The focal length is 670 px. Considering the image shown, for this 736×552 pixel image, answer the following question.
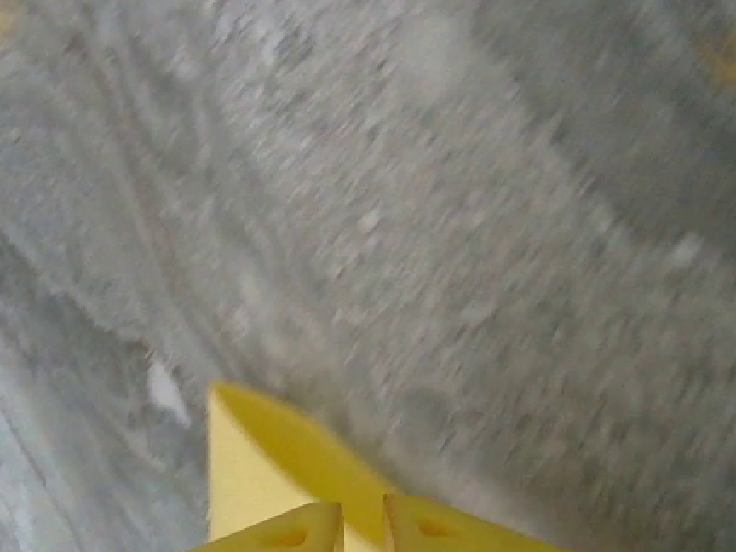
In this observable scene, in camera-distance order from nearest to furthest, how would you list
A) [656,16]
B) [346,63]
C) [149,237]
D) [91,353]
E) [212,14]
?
1. [656,16]
2. [346,63]
3. [212,14]
4. [149,237]
5. [91,353]

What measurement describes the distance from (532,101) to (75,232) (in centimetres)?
16.0

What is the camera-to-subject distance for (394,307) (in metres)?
0.105

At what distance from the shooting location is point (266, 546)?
0.250 feet

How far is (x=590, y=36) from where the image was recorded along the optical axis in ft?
0.233

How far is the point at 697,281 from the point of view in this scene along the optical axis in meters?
0.070

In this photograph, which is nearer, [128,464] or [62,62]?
[62,62]

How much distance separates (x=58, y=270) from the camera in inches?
8.59

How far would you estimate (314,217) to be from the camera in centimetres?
11.3

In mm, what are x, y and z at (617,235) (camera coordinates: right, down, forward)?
(28, -4, 75)

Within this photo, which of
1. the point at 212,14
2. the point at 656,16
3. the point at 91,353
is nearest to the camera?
the point at 656,16

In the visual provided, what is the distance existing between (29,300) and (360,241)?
197mm

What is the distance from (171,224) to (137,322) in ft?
0.141

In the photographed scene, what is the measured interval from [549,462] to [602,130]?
0.045 m

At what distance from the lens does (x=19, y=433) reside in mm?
334

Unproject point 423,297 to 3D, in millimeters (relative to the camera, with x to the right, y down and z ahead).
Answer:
(8, 3, 99)

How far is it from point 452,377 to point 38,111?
158 millimetres

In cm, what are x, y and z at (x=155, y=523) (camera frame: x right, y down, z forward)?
(-7.0, 8.1, 21.6)

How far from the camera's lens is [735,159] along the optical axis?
0.210 ft

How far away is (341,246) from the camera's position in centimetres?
11.0

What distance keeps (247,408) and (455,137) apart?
0.077 meters

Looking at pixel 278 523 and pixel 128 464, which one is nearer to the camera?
pixel 278 523

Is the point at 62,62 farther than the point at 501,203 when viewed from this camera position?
Yes
